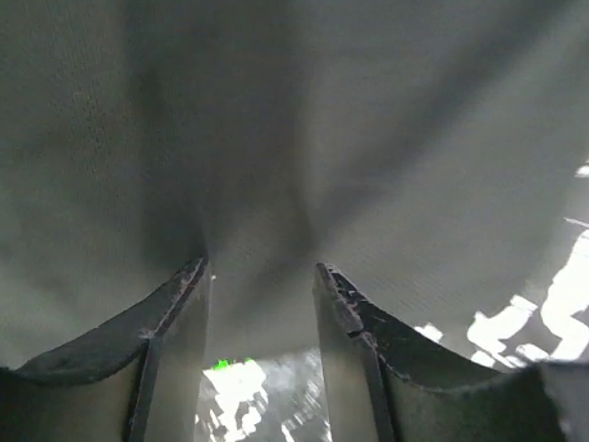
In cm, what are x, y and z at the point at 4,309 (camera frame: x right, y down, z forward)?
(-9.8, 3.0, 16.2)

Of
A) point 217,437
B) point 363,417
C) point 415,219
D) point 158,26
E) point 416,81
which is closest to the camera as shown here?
point 363,417

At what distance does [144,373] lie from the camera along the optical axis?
2.92 inches

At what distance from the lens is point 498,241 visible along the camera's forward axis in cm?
20.0

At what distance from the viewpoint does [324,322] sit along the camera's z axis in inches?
5.11

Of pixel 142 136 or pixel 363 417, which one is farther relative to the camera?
pixel 142 136

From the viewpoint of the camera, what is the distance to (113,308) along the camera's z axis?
17.2 centimetres

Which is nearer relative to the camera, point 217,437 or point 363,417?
point 363,417

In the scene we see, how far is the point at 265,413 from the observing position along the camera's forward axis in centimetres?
22.7

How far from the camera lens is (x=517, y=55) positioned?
0.157 metres

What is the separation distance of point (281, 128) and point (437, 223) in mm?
73

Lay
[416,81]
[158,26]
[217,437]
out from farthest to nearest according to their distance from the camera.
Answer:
[217,437] > [416,81] > [158,26]

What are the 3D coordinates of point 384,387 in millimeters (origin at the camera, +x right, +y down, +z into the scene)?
(12, 23, 69)

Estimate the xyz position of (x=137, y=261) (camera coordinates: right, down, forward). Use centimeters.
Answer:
(-5.3, 1.4, 16.5)

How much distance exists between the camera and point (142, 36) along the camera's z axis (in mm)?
127

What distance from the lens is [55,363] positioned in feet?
0.238

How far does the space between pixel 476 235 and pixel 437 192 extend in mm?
30

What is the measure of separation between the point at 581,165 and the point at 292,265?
11.4 cm

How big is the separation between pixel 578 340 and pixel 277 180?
0.183m

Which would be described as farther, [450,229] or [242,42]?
[450,229]

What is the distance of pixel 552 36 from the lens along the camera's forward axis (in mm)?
157

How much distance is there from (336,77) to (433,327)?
0.401ft

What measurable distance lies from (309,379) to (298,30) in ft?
0.489
